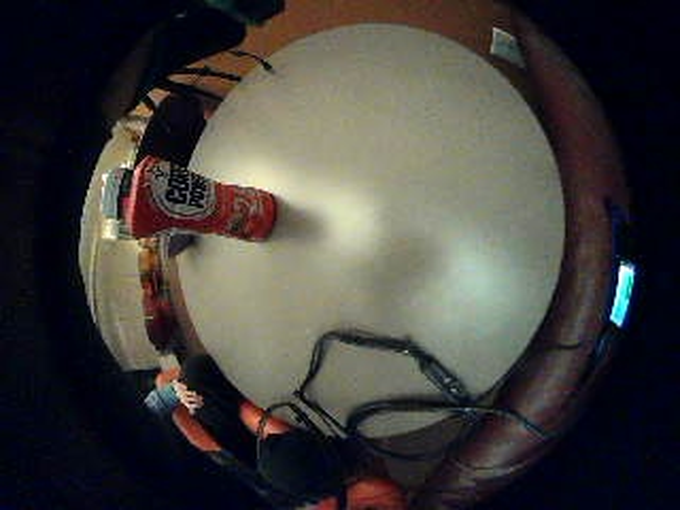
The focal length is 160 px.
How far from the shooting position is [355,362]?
16.3 cm

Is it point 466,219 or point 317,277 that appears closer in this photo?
point 466,219

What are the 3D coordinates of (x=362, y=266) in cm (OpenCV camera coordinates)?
(1.7, 2.1, 15.8)

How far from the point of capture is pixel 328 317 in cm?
17.7

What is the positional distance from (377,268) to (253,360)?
0.282 m

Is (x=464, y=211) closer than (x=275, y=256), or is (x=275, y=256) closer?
(x=464, y=211)

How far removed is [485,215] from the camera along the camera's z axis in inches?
4.27

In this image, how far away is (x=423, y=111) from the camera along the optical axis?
0.407ft

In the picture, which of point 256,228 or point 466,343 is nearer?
point 466,343

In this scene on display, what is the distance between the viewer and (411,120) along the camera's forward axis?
0.131 m

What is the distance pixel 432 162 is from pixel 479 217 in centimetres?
6.5

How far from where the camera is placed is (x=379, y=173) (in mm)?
148

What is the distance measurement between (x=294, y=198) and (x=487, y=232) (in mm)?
211

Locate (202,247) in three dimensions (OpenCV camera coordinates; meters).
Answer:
(-0.315, 0.004, 0.280)

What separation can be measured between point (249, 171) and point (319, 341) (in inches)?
11.15

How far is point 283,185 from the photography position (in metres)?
0.201

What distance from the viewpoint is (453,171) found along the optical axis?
11.9 centimetres

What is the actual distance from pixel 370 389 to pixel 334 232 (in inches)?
7.92

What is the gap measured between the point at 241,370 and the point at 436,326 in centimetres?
37.5

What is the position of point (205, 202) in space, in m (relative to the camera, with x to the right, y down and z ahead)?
(-0.119, -0.036, 0.106)

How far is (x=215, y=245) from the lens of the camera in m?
0.264
